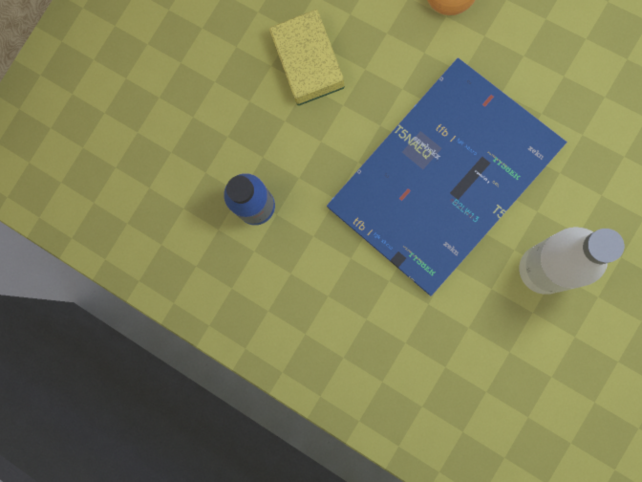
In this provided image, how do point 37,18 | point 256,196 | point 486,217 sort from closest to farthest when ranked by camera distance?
point 256,196, point 486,217, point 37,18

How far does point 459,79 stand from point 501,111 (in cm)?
6.4

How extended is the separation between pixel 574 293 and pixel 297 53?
1.457ft

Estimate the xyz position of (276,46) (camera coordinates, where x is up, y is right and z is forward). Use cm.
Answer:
(24.5, -5.6, 89.6)

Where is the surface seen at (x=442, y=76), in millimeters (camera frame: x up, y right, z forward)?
(204, 151, 892)

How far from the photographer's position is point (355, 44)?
922 mm

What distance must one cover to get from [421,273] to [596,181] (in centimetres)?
23.8

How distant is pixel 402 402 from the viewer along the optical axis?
33.84 inches

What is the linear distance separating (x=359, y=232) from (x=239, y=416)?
77.5cm

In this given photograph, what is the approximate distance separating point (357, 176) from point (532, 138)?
21.4cm

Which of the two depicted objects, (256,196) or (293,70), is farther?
(293,70)

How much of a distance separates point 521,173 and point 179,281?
442mm

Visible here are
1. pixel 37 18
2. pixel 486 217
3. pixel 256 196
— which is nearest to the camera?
pixel 256 196

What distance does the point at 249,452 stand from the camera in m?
1.281

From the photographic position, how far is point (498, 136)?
2.878 feet

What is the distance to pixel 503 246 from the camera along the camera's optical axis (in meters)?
0.874

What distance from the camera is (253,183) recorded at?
2.668ft

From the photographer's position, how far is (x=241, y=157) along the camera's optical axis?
0.914 metres

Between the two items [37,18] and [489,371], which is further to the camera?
[37,18]

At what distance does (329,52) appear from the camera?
0.889 meters

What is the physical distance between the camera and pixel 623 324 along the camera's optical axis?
2.795ft

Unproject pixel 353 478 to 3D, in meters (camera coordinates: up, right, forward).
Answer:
(-0.506, 0.070, 1.525)
